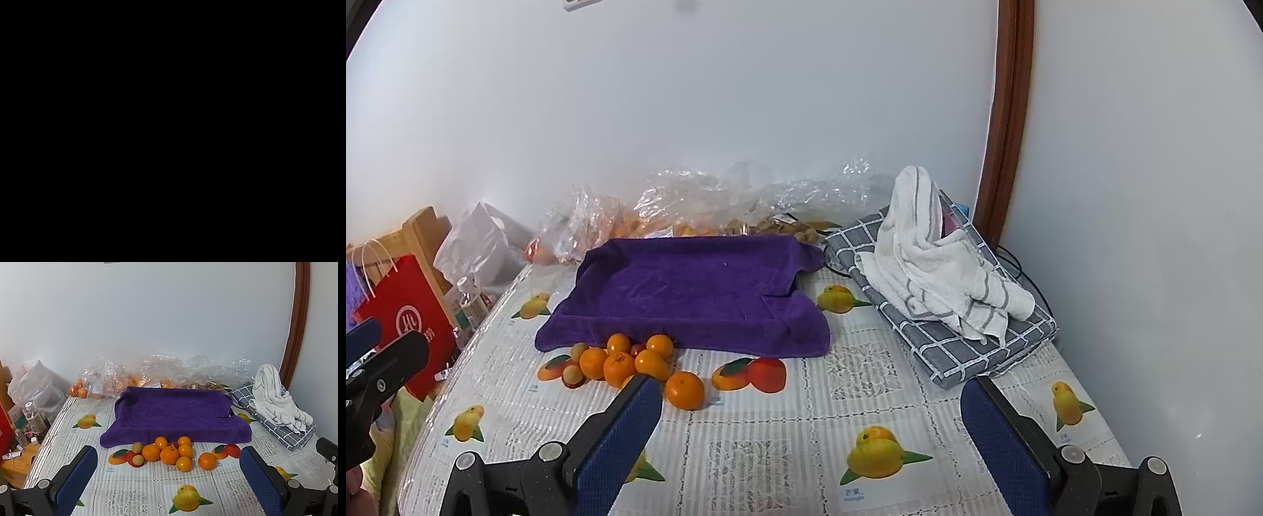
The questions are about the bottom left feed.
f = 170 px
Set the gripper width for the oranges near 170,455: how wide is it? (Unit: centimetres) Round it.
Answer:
~4 cm.
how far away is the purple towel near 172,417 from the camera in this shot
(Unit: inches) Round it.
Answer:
~20 in.
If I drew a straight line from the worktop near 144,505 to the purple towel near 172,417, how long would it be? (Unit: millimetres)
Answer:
~281 mm.
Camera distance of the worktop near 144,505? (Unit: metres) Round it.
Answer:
~0.27 m.
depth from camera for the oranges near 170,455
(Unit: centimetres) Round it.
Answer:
~35 cm.
